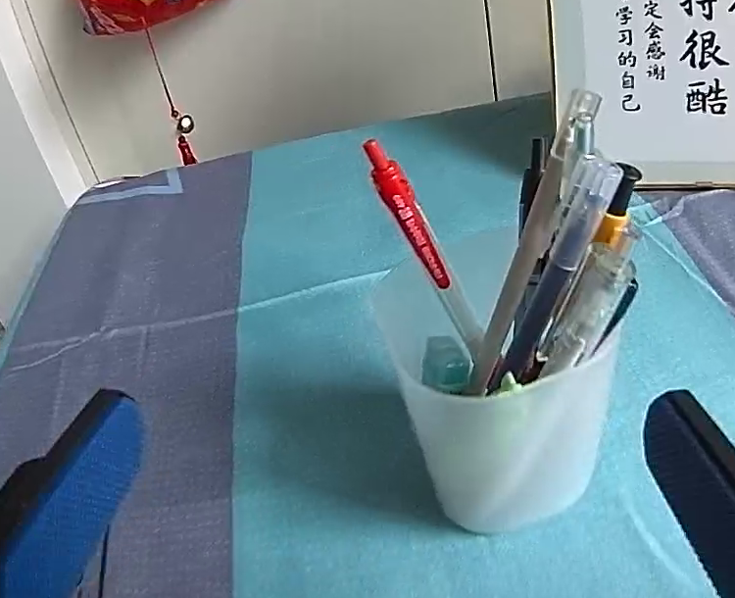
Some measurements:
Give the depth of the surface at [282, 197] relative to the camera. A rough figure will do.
0.42 meters

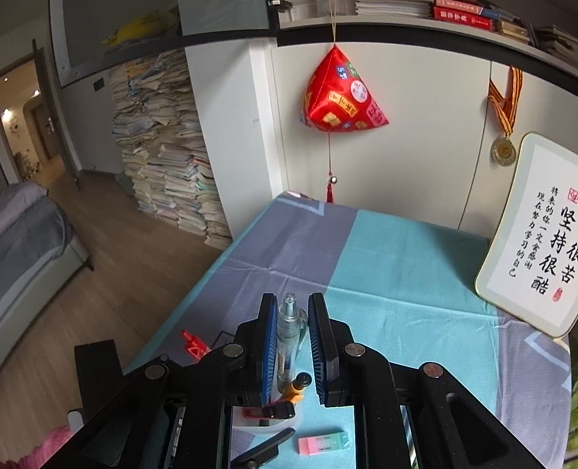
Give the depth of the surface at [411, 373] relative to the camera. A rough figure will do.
0.07 meters

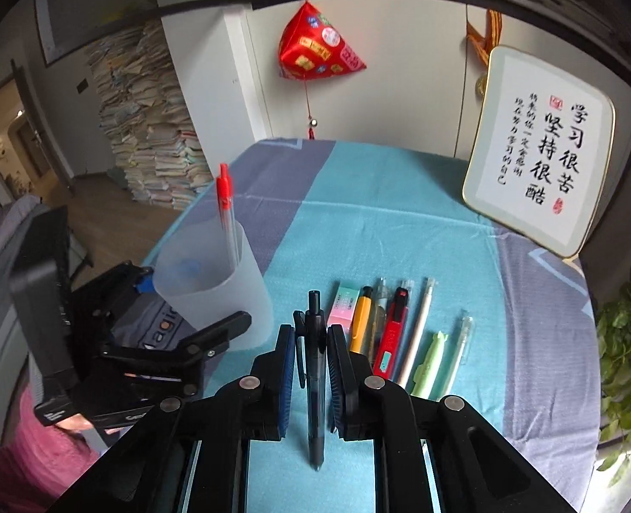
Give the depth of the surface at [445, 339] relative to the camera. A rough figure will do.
0.19 meters

